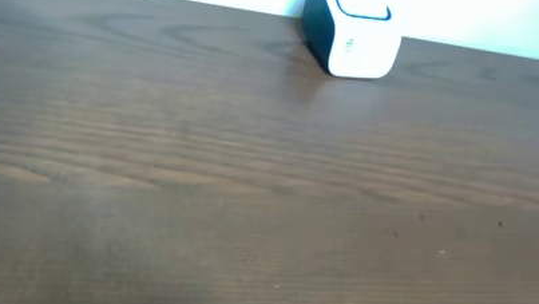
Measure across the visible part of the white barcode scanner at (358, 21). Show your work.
True size ≈ 11.6 cm
Opposite edges: (302, 18), (396, 24)
Apparent size = √((396 - 302)² + (24 - 18)²) = 94 px
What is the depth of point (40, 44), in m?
0.421
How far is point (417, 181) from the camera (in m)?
0.396
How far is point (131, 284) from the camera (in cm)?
26.0
